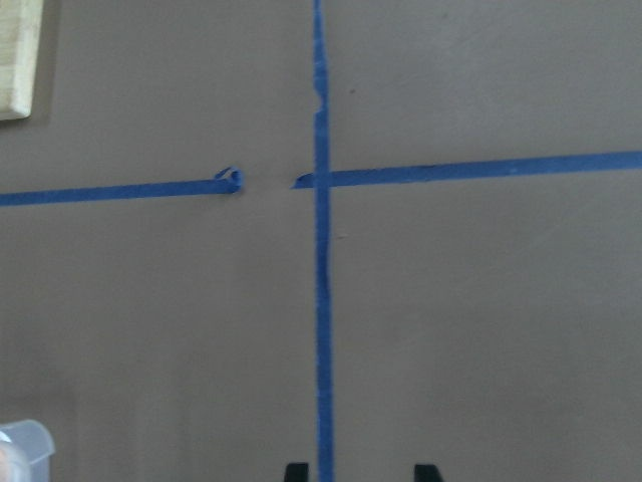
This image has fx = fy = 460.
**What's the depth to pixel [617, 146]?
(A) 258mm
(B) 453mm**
(A) 258mm

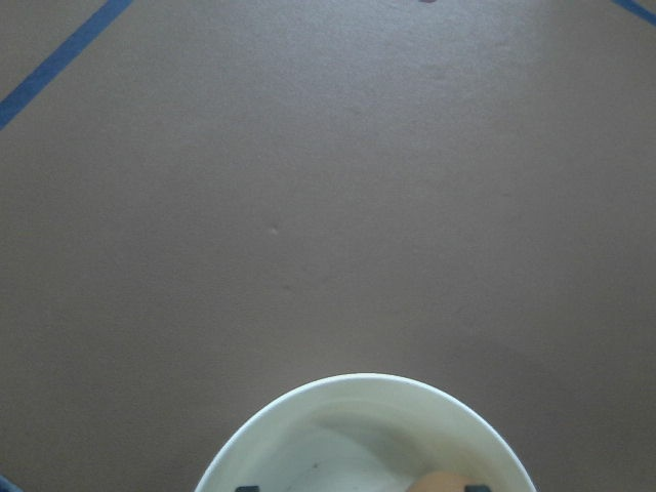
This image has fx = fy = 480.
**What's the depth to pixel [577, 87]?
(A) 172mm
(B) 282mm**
(B) 282mm

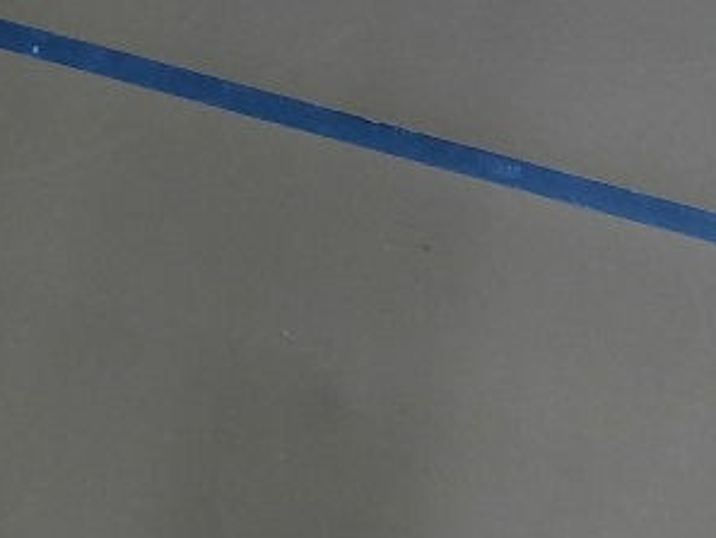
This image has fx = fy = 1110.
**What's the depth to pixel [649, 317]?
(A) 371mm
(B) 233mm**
(A) 371mm

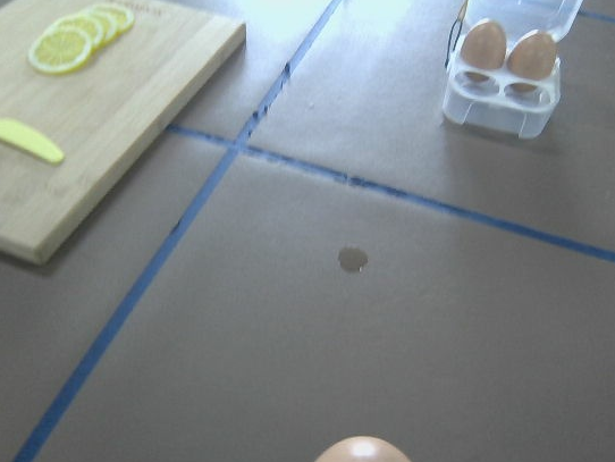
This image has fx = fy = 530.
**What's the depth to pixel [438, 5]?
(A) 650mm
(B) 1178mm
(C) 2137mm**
(A) 650mm

